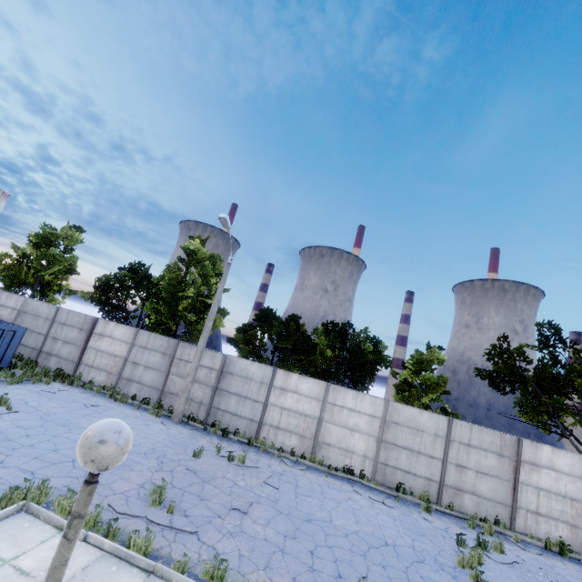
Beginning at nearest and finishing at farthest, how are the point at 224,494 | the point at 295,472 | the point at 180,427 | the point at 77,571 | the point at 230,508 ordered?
the point at 77,571 < the point at 230,508 < the point at 224,494 < the point at 295,472 < the point at 180,427

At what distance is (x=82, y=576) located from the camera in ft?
15.6

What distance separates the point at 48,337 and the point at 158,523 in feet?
55.2

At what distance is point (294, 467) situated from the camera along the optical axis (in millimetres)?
12539

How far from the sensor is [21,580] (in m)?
4.43

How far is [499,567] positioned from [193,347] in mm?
14893

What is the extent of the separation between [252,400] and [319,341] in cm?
839

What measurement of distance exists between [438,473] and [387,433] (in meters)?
2.63

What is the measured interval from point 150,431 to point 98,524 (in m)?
6.43

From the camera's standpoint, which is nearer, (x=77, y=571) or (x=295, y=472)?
(x=77, y=571)

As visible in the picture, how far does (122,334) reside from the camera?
17422 millimetres

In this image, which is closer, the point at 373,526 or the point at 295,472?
the point at 373,526

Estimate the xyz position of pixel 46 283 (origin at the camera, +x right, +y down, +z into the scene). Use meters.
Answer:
(-19.84, -0.63, 23.64)

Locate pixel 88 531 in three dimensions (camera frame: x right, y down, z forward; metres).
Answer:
(-3.99, 4.75, 5.74)

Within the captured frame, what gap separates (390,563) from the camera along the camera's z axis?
7.53 metres

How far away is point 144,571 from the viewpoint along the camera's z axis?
5203mm

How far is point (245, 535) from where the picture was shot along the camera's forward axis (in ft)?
23.1

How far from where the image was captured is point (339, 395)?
14734mm

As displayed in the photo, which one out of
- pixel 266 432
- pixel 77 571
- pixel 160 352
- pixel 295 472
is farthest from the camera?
pixel 160 352

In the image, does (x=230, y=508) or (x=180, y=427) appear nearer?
(x=230, y=508)

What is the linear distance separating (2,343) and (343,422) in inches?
683

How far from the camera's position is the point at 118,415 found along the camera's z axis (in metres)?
13.0

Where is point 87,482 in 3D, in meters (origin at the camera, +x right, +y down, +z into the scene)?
(-1.30, 1.23, 1.87)
